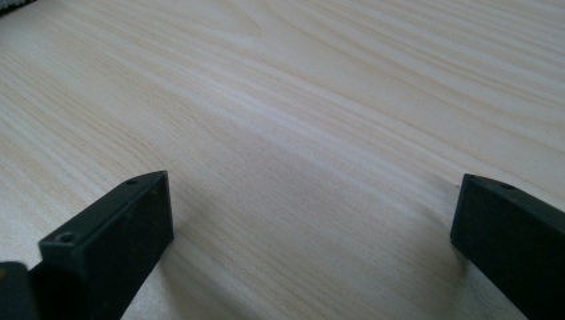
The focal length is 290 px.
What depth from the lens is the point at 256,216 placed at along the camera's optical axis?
101 millimetres

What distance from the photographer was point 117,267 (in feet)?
0.195

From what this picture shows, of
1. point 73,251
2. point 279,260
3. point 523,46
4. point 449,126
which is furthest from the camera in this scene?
point 523,46

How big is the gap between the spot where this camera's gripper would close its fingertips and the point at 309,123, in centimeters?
2.2

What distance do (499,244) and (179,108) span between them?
11.6cm

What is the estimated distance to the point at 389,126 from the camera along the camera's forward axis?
117mm

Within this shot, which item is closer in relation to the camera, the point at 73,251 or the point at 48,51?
the point at 73,251

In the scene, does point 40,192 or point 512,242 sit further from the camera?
point 40,192

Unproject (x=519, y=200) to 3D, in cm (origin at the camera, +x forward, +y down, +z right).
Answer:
(6.4, 0.9, 5.3)

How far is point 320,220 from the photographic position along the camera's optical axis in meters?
0.100

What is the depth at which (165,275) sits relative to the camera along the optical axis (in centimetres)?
9.2

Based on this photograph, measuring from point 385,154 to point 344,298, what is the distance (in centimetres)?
5.4

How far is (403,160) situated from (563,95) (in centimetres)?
8.0

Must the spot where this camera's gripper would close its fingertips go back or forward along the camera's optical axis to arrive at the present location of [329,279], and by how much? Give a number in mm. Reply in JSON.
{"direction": "back", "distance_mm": 21}

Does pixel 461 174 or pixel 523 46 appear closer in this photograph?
pixel 461 174

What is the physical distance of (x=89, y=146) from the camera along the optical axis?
114 mm

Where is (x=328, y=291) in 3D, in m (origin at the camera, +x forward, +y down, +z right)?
(0.089, 0.041, 0.014)

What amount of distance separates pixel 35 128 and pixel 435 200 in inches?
6.24

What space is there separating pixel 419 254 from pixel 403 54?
91mm

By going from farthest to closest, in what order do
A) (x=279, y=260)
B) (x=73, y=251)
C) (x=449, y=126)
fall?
(x=449, y=126)
(x=279, y=260)
(x=73, y=251)

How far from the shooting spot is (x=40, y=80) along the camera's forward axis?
0.129 metres

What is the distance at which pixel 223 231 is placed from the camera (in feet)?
0.322

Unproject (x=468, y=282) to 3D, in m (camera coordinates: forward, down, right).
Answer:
(0.090, 0.038, 0.059)

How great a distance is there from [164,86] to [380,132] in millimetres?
94

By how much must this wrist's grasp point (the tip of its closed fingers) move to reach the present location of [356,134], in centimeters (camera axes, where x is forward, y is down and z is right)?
(0.3, -1.7, 2.1)

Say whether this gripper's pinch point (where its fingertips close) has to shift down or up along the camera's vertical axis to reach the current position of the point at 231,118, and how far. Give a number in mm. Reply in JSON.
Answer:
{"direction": "up", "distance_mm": 24}

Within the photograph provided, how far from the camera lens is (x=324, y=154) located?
0.366ft
